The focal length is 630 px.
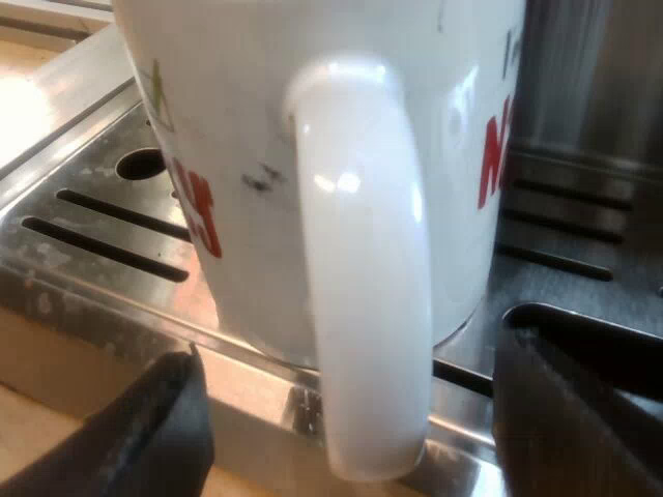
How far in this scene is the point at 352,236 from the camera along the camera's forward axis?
0.089 metres

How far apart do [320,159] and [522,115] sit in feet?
0.440

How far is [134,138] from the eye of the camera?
0.243 metres

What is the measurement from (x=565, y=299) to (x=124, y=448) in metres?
0.123

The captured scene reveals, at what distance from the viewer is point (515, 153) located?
217mm

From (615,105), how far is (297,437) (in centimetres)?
13.7

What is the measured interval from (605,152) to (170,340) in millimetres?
147

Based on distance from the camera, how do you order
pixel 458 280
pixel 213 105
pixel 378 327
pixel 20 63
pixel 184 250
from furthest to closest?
1. pixel 20 63
2. pixel 184 250
3. pixel 458 280
4. pixel 213 105
5. pixel 378 327

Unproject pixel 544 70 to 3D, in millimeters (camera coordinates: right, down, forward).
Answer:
(62, -58, 195)

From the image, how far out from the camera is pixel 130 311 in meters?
0.179

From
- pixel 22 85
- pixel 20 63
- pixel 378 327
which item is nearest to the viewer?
pixel 378 327

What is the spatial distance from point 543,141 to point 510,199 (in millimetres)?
25

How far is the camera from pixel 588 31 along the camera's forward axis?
18.3 centimetres

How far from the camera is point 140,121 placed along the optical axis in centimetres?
25.2

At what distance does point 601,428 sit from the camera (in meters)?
0.080

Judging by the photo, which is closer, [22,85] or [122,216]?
[122,216]

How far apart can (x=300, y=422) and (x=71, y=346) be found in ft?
0.239

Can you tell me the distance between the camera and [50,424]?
0.706 ft

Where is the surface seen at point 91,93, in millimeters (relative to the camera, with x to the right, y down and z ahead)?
(-112, -74, 286)

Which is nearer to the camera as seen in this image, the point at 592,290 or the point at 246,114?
the point at 246,114

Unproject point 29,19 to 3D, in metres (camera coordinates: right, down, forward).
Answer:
(-0.201, -0.156, 0.412)

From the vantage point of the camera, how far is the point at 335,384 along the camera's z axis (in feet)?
0.309
